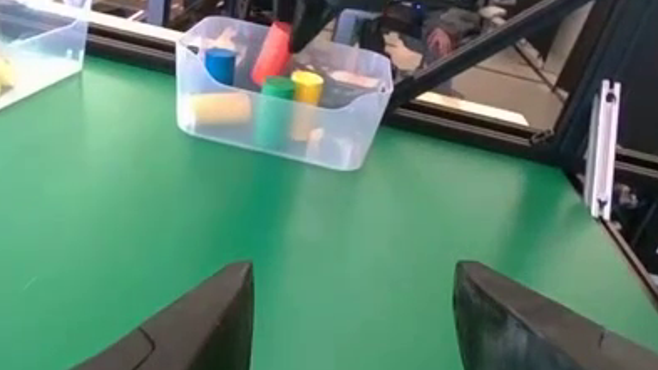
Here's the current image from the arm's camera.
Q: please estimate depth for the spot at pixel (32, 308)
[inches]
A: approx. 11.2 in
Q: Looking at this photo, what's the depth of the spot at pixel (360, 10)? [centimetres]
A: approx. 44.1 cm
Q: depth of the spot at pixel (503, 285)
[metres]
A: approx. 0.094 m
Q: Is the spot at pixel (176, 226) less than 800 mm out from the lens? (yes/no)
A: yes
